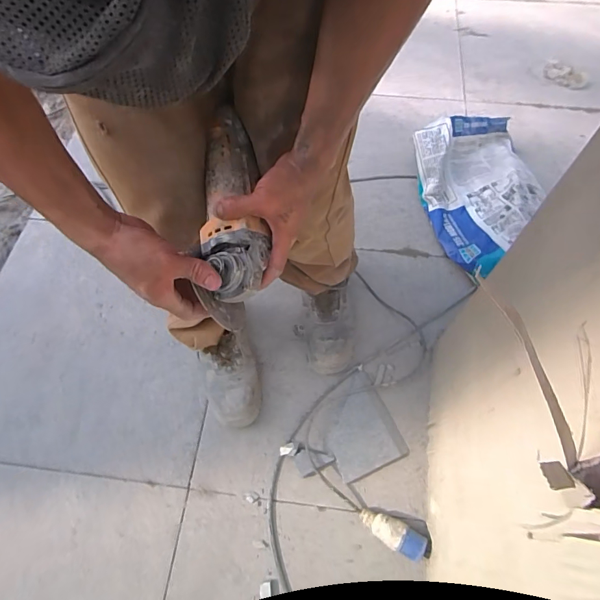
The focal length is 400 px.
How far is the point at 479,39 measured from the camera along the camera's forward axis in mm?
1412

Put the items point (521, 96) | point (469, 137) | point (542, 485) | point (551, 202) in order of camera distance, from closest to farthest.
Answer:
1. point (542, 485)
2. point (551, 202)
3. point (469, 137)
4. point (521, 96)

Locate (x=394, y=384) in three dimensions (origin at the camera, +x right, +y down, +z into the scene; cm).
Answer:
(19.6, 17.5, 84.1)

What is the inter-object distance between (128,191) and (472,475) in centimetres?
57.4

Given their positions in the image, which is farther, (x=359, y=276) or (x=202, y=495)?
(x=359, y=276)

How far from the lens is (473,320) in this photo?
0.655 m

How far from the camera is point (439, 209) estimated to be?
104.2cm

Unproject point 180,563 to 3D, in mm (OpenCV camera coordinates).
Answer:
(-214, 475, 728)

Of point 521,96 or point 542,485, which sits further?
point 521,96

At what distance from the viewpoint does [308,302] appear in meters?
0.888

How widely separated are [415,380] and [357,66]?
26.34 inches

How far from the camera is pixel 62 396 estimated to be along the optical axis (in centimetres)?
87.3

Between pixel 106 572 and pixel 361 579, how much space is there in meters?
0.452

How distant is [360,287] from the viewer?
0.971 m

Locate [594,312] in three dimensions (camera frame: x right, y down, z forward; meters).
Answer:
(0.259, 0.011, 0.356)

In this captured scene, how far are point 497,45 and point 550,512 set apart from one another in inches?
62.07

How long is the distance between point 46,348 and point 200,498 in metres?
0.495

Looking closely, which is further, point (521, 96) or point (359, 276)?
point (521, 96)

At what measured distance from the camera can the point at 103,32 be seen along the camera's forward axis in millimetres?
171

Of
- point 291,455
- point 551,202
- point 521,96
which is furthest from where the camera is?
point 521,96

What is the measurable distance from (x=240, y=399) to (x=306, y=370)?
16.1 cm

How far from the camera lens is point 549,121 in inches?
49.13

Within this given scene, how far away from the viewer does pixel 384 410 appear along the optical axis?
2.725 feet
